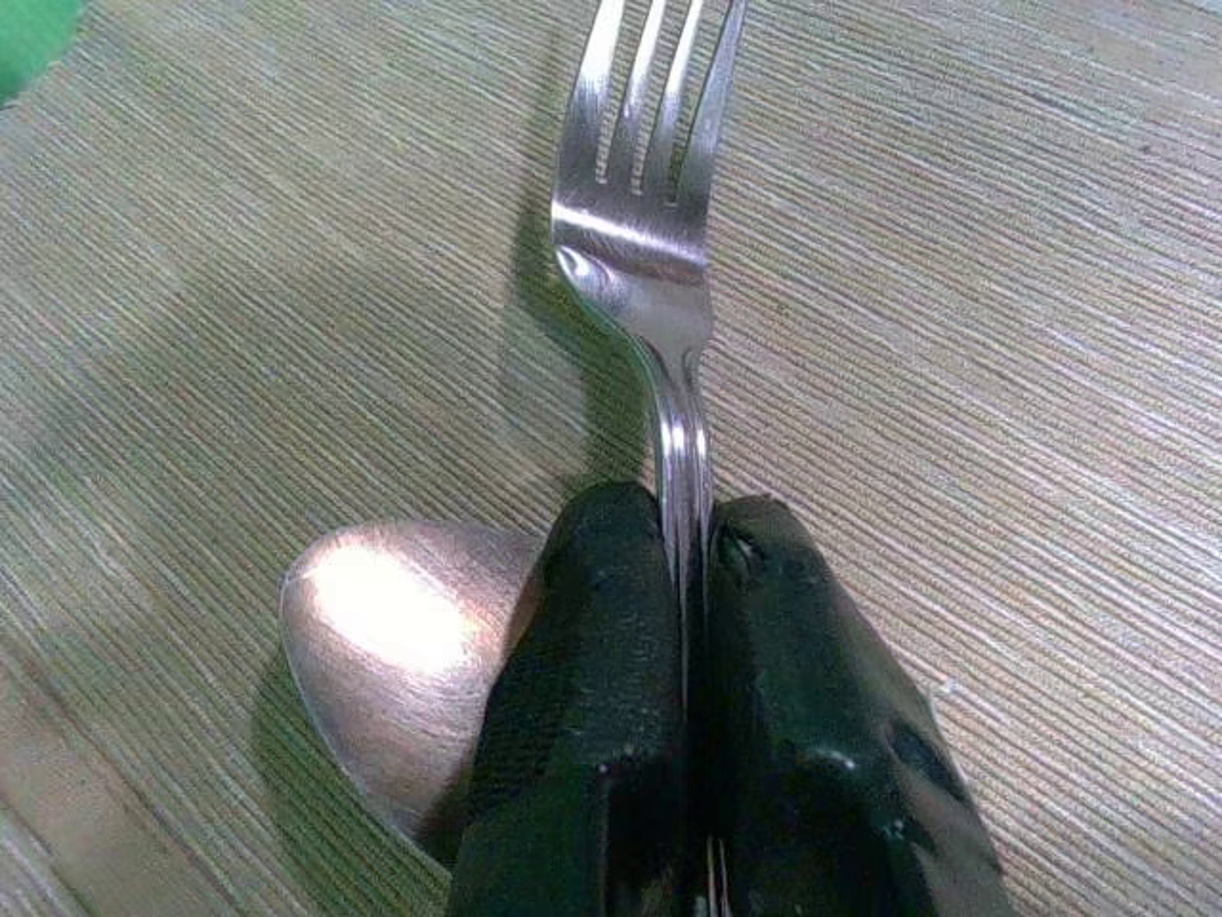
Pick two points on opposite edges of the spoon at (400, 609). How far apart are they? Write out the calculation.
Physical size ≈ 3.3 cm
Edge pixels: (340, 764), (434, 522)
Apparent size = √((434 - 340)² + (764 - 522)²) = 260 px
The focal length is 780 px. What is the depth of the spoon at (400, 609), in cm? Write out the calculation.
Distance from the camera = focal length × physical size / apparent size = 780 × 3.3 / 260 = 9.9 cm
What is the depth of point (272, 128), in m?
0.155
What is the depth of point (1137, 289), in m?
0.116
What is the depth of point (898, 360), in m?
0.119
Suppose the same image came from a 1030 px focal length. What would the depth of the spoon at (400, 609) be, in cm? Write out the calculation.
Distance from the camera = focal length × physical size / apparent size = 1030 × 3.3 / 260 = 13.1 cm
